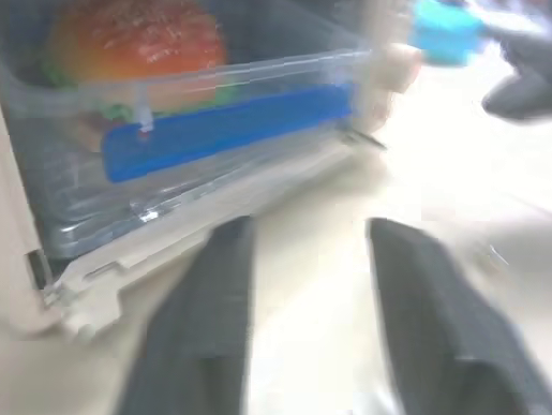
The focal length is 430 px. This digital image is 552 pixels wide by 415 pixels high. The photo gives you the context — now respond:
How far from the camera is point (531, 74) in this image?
0.24m

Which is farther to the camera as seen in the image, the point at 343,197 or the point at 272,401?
the point at 343,197

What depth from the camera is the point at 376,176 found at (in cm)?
32.6

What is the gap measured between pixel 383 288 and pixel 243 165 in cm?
16.8

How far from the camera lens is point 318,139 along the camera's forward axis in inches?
11.28

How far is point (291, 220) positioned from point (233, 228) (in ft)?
0.62

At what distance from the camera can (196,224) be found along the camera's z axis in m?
0.21

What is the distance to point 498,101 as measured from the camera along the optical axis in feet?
0.86

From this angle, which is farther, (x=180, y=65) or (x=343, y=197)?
(x=343, y=197)

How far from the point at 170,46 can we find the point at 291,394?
0.18m

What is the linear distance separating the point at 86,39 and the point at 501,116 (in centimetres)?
24.9

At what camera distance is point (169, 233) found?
0.20 m

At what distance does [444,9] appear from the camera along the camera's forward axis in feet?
1.94

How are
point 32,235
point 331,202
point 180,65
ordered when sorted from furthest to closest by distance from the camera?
point 331,202 > point 180,65 > point 32,235

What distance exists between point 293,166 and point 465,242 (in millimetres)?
123

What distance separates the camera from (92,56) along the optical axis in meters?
0.22

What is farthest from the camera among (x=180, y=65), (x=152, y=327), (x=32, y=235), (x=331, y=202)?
(x=331, y=202)

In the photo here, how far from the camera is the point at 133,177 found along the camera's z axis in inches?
7.44

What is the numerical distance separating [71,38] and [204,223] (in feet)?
0.41

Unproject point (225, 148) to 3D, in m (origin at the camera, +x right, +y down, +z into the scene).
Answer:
(-0.026, -0.030, 0.218)

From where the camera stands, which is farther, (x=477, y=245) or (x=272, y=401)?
(x=477, y=245)

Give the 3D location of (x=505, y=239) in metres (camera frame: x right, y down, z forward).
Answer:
(0.152, 0.021, 0.276)

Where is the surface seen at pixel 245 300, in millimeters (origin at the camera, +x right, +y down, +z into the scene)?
(-5, 16, 73)
